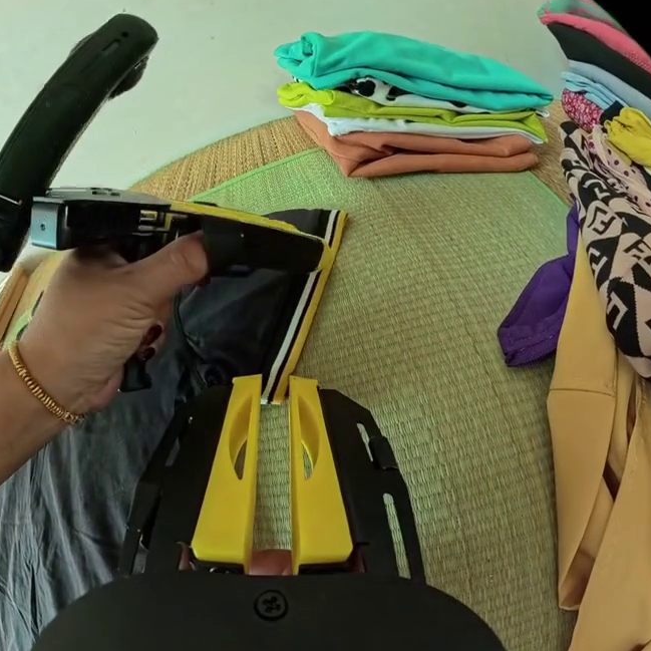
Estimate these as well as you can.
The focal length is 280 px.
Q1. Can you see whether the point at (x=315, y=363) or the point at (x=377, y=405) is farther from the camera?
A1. The point at (x=315, y=363).

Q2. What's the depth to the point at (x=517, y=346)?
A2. 0.162 meters.

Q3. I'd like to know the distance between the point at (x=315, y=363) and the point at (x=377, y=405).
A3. 0.052 meters.

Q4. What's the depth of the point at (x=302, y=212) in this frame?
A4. 0.286 meters.

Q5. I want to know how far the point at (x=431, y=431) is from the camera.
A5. 0.151 meters.

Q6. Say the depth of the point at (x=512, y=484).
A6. 0.124 meters.

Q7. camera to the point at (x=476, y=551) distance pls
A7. 0.107 meters.

